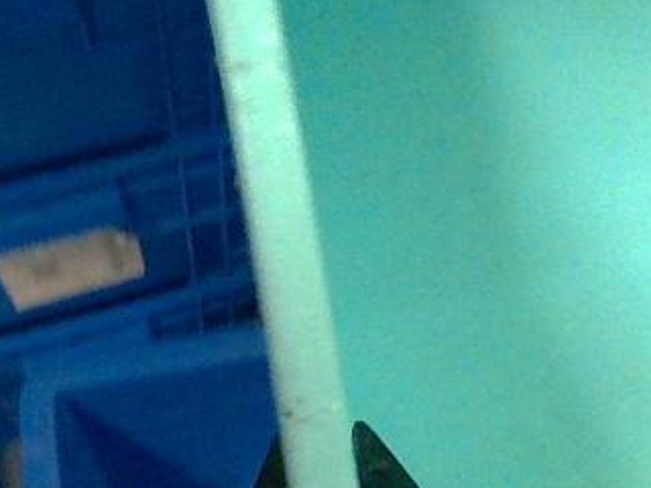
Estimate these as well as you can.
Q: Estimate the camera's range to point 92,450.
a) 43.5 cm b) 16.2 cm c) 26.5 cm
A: a)
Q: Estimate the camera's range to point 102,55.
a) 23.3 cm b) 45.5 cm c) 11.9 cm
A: b)
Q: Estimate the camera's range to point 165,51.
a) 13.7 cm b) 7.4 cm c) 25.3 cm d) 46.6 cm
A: d)
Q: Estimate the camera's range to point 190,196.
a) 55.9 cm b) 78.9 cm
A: a)
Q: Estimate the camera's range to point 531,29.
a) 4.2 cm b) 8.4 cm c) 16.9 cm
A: c)
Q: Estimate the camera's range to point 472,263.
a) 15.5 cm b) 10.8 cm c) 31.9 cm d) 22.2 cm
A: a)
